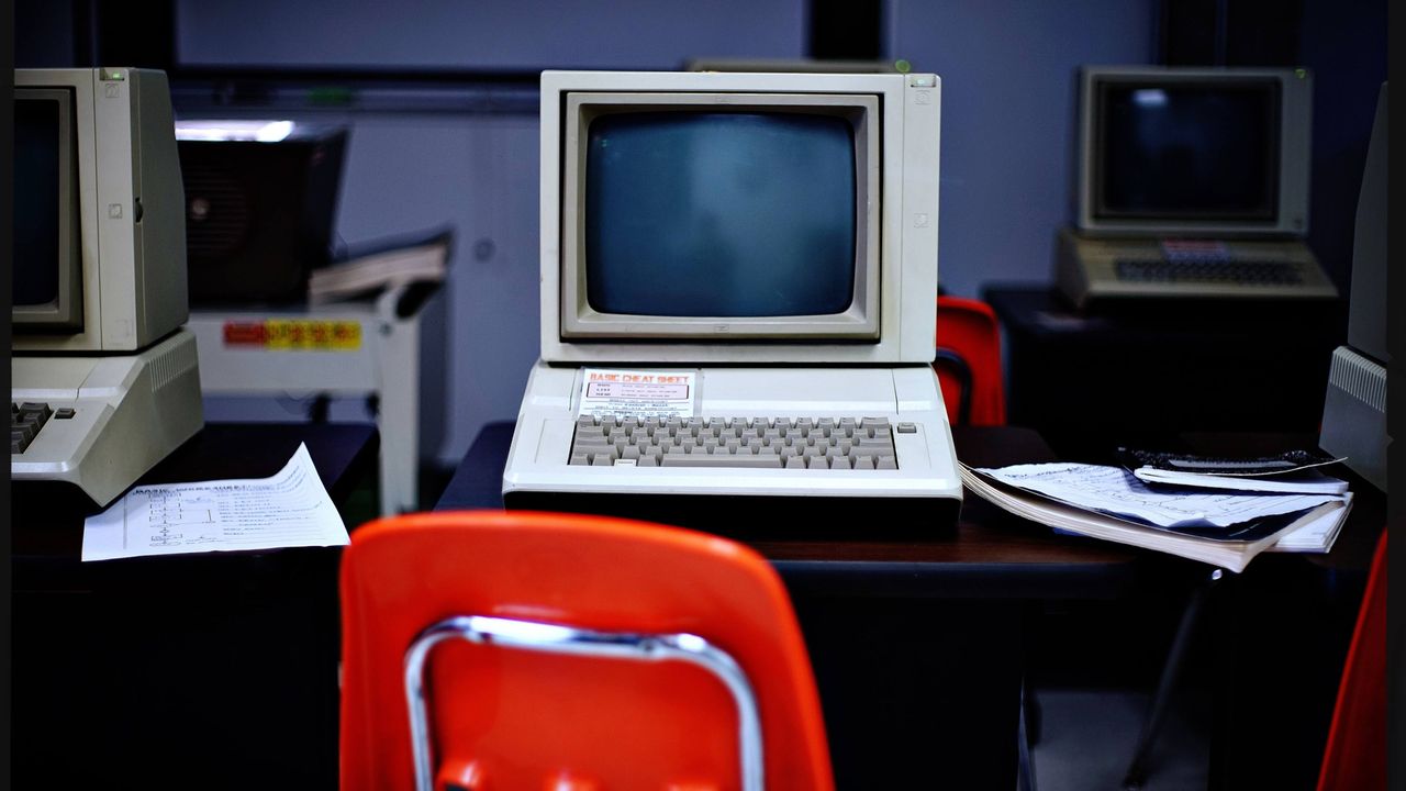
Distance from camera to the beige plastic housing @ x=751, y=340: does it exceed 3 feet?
Yes.
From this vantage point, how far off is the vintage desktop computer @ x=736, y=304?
5.8 feet.
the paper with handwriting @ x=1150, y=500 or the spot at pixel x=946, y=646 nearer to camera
The paper with handwriting @ x=1150, y=500.
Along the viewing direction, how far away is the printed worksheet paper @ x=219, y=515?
5.4 feet.
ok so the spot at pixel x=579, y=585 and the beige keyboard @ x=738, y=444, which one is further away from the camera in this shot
The beige keyboard @ x=738, y=444.
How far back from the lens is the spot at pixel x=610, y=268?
5.8 feet.
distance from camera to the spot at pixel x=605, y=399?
5.6 feet.
